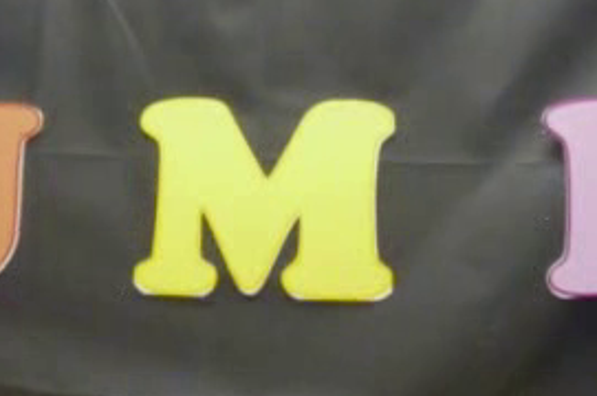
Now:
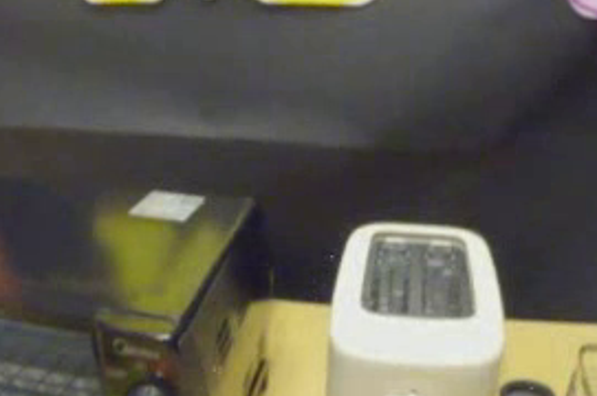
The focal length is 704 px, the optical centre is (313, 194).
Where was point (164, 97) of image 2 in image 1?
[209, 376]
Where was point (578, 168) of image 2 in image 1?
out of view
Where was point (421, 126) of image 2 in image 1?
[432, 393]
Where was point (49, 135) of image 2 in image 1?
out of view
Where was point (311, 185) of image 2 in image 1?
out of view
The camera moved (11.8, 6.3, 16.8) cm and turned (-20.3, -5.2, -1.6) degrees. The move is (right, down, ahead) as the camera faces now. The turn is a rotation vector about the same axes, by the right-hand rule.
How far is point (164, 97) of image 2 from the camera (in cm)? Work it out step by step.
Same point in image 1: (209, 376)
Lens distortion: too large to triangulate
Depth ≈ 78.2 cm
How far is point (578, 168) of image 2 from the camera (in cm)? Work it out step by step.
Same point in image 1: out of view, so can't triangulate
Depth ≈ 73.0 cm
